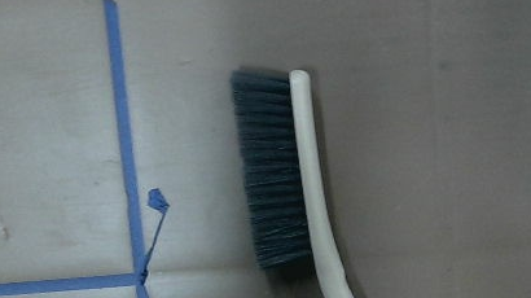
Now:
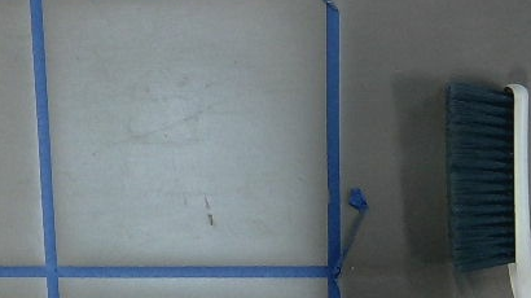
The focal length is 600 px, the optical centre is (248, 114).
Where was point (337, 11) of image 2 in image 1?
[115, 4]
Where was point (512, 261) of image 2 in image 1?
[310, 253]
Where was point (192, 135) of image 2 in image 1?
out of view
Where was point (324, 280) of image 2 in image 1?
[131, 288]
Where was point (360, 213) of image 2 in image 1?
[161, 214]
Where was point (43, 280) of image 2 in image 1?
out of view
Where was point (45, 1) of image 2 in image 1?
out of view
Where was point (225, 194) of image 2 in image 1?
[18, 205]
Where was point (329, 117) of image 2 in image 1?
[119, 116]
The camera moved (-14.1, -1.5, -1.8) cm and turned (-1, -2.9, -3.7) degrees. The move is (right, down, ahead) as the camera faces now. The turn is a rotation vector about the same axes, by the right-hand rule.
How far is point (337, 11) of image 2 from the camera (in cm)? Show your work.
Same point in image 1: (115, 4)
Lens distortion: small
Without the rotation = (115, 4) rotated by (1, 2.9, 3.7) degrees = (154, -13)
Disparity in x = 154 - 337 = -183 px
Pixels from centre = 154 - 248 = -94 px
Depth = (focal length * move right - pixels from centre * move ahead) / disparity = (600 * (-14.1) - (-94) * (-1.8)) / (-183) = (-8460 - 169.2) / (-183) = -8629.2 / (-183) = 47.2 cm
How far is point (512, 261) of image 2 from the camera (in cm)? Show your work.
Same point in image 1: (310, 253)
Lens distortion: small
Without the rotation = (310, 253) rotated by (1, 2.9, 3.7) degrees = (332, 248)
Disparity in x = 332 - 512 = -180 px
Pixels from centre = 332 - 248 = 84 px
Depth = (focal length * move right - pixels from centre * move ahead) / disparity = (600 * (-14.1) - 84 * (-1.8)) / (-180) = (-8460 - (-151.2)) / (-180) = -8308.8 / (-180) = 46.2 cm
